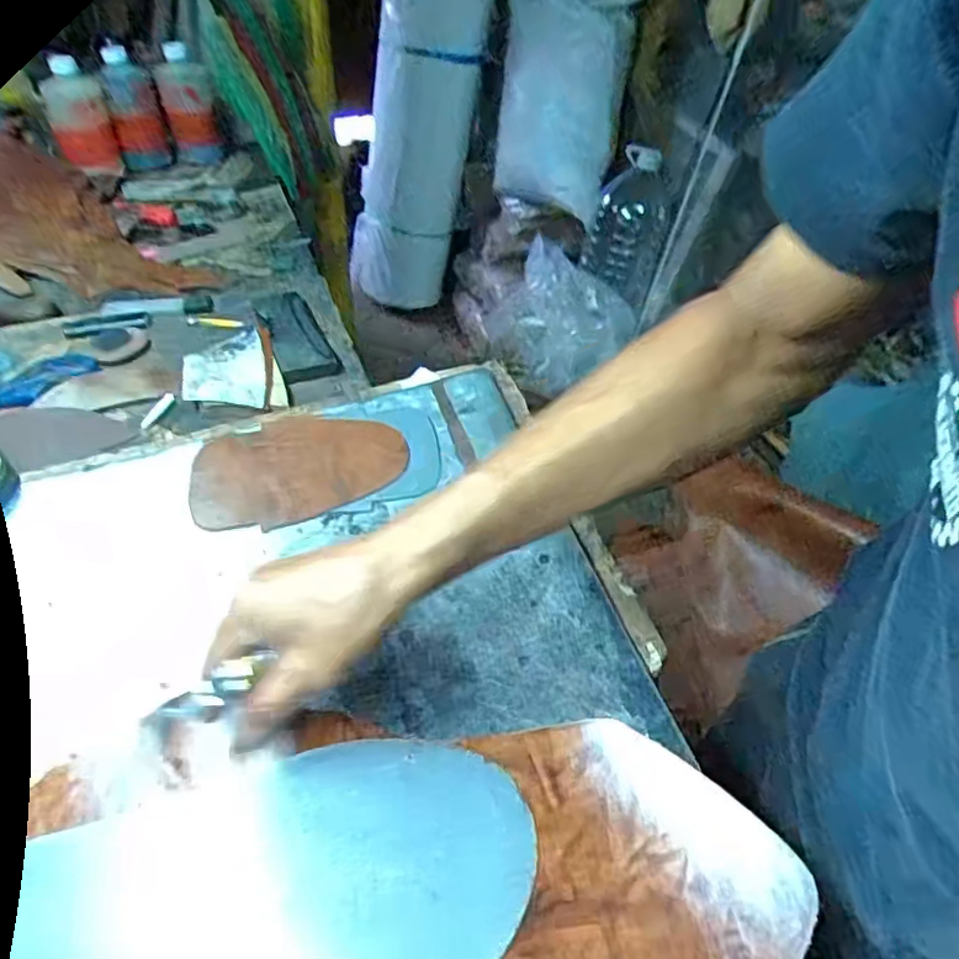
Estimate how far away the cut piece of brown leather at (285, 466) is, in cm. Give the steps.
Opposite edges: (188, 500), (404, 435)
Actual size ≈ 17.5 cm
Size in pixels = √((404 - 188)² + (500 - 435)²) = 226 px
Focal length ≈ 720 px
Depth = focal length × actual size / size in pixels = 720 × 17.5 / 226 = 55.8 cm
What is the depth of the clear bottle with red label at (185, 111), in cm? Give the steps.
Opposite edges: (171, 41), (206, 166)
Actual size ≈ 18.4 cm
Size in pixels = √((206 - 171)² + (166 - 41)²) = 130 px
Depth = focal length × actual size / size in pixels = 720 × 18.4 / 130 = 101.9 cm
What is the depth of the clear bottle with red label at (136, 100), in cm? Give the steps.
Opposite edges: (115, 43), (151, 171)
Actual size ≈ 18.2 cm
Size in pixels = √((151 - 115)² + (171 - 43)²) = 133 px
Depth = focal length × actual size / size in pixels = 720 × 18.2 / 133 = 98.5 cm
